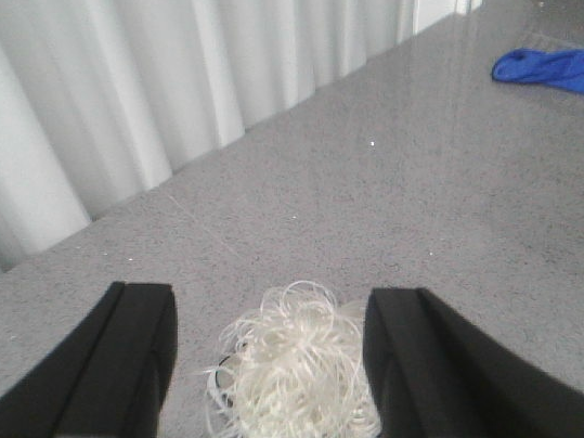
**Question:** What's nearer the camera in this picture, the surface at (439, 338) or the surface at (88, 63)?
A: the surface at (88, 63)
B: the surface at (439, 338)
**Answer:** B

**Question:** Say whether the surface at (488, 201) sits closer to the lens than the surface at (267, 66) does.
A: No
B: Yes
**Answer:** B

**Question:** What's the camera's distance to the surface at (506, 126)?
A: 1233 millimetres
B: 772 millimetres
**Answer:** B

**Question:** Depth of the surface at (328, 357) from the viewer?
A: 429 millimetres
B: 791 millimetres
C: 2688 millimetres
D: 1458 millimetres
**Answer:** A

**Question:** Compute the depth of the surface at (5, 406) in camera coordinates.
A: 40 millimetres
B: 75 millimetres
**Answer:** B

